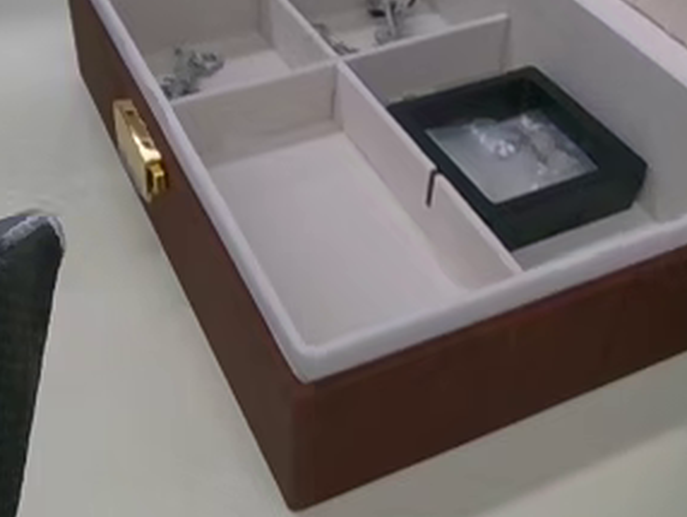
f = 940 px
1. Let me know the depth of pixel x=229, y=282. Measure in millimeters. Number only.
256
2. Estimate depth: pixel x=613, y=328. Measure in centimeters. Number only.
26.9
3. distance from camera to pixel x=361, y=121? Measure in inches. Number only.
13.8
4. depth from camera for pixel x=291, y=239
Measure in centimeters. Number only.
32.4
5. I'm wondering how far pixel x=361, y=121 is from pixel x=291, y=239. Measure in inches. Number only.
2.2
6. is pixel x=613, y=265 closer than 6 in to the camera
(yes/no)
no
